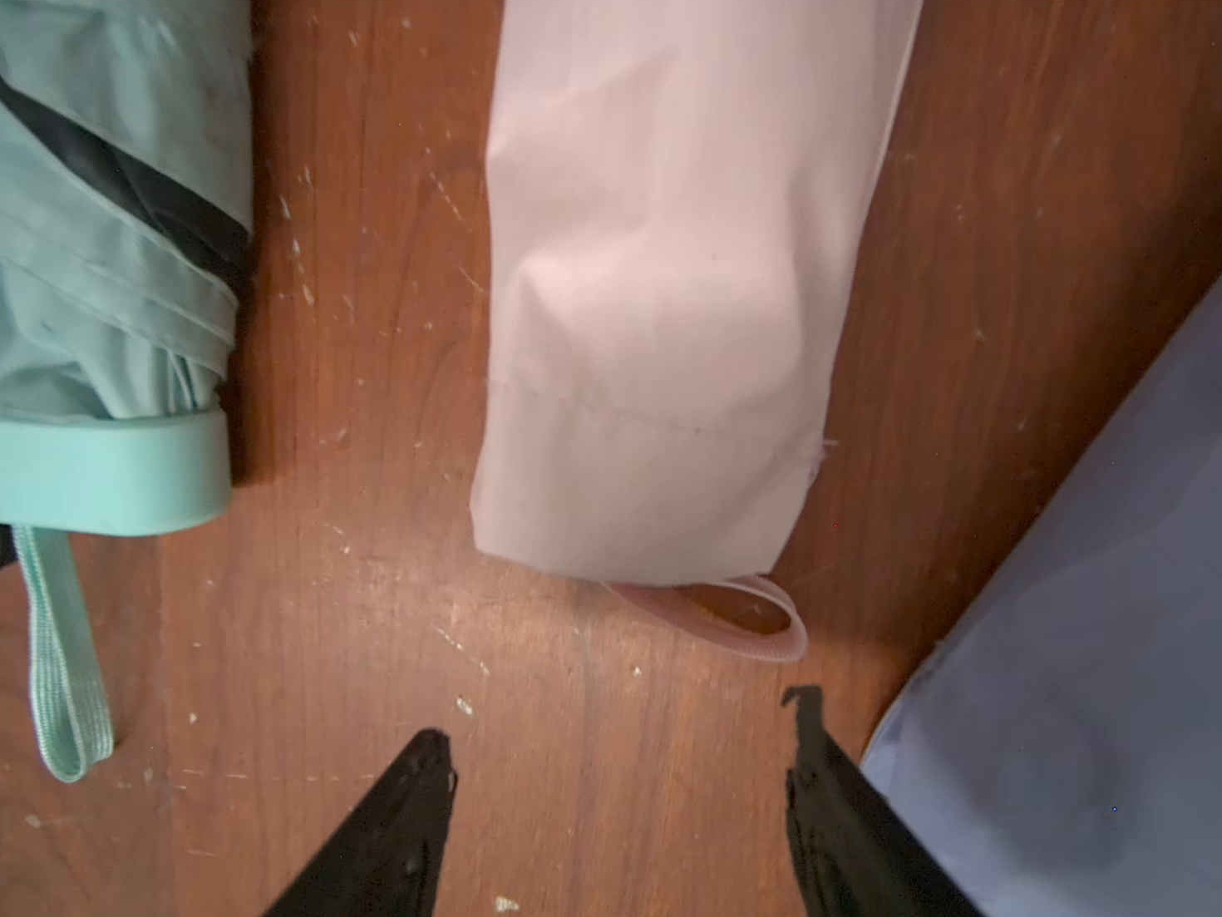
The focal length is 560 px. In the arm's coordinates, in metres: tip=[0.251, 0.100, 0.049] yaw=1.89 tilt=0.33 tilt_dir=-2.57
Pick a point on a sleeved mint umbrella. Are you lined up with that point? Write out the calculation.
Sleeved mint umbrella: at (56, 70)
Going straight down, the gripper lands at: (648, 643)
Error right in the picture ~ -0.101 m
Error up in the picture ~ 0.108 m
Picture right, in the arm's axes = (cos(yaw), sin(yaw)) = (cos(1.89), sin(1.89)) = (-0.314, 0.949)
Picture up, in the arm's axes = (-sin(yaw), cos(yaw)) = (-0.949, -0.314)
Move = error right * picture right + error up * picture up = -0.101 * (-0.314, 0.949) + 0.108 * (-0.949, -0.314) = (-0.071, -0.130) m
Target = tip + move = (0.251, 0.100) + (-0.071, -0.130) = (0.180, -0.030) m
Length of the move = sqrt((-0.071)**2 + (-0.130)**2) = 0.148 m
Lined up (within 0.02 m)? 0.148 >= 0.02, so no
